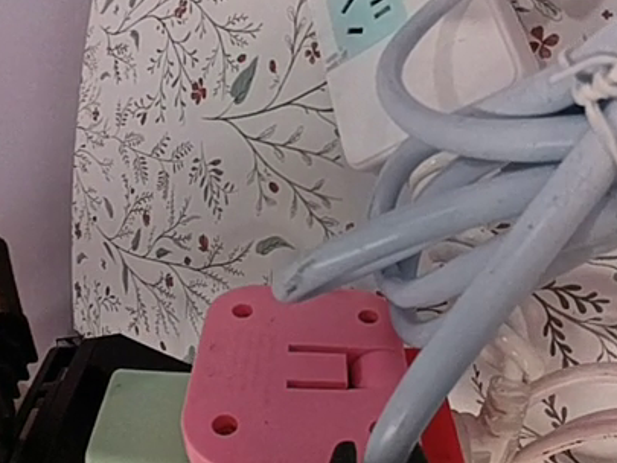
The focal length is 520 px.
[request] Camera distance of the point at column 271, row 448 in inches?
[reply] 4.2 inches
[request] What distance separates the point at column 360, row 308 from the camera in inches?
[reply] 5.9 inches
[request] Along the viewing direction, how far away is the point at column 233, row 267 in inches?
[reply] 13.0 inches
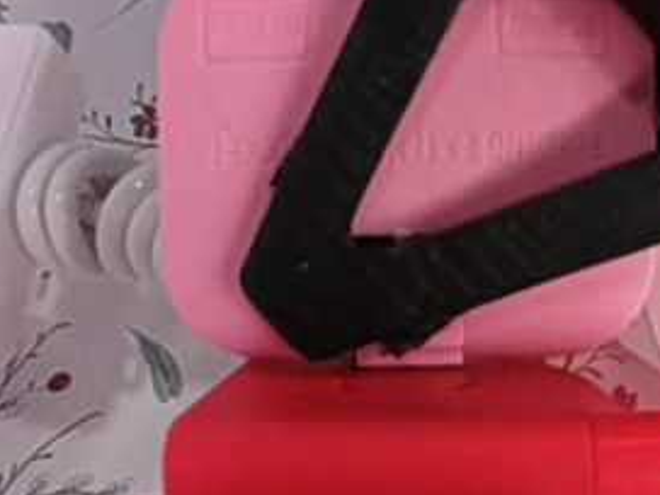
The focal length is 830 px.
[request] Camera distance of the point at column 217, row 292 in inches?
[reply] 4.1 inches
[request] What distance separates the point at column 622, row 316 from the camera in inches?
[reply] 4.0 inches
[request] Along the viewing direction, how far away is the point at column 25, row 200 in inches?
[reply] 6.6 inches
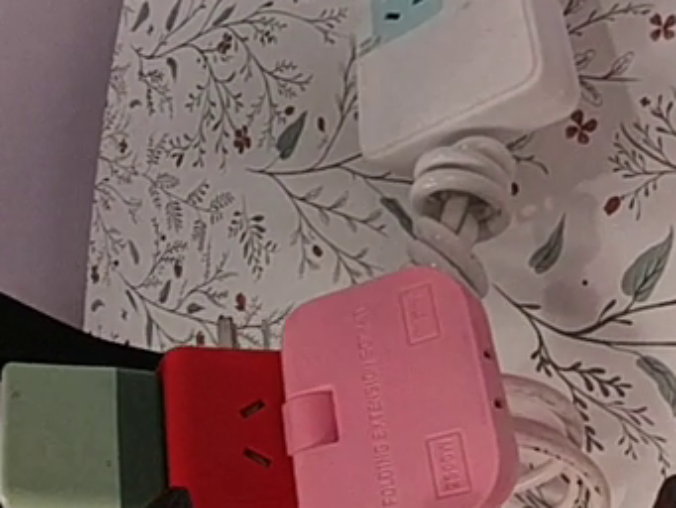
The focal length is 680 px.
[request] Camera distance of the point at column 38, row 197 in inches?
[reply] 24.2 inches
[request] What distance separates the point at column 633, row 401 from the camera in inches?
[reply] 9.8 inches
[request] Along the viewing direction, how far away is the point at column 100, row 124 in inches?
[reply] 25.3 inches
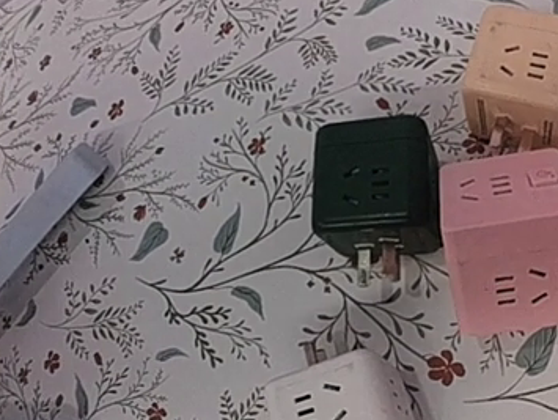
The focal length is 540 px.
[request] Camera distance of the point at column 480, row 187 in inches?
[reply] 8.5 inches
[request] What distance separates the point at column 510, row 13 from the camera in inches?
[reply] 9.7 inches
[request] Along the viewing direction, how far away is the point at column 552, row 205 in inches?
[reply] 7.4 inches
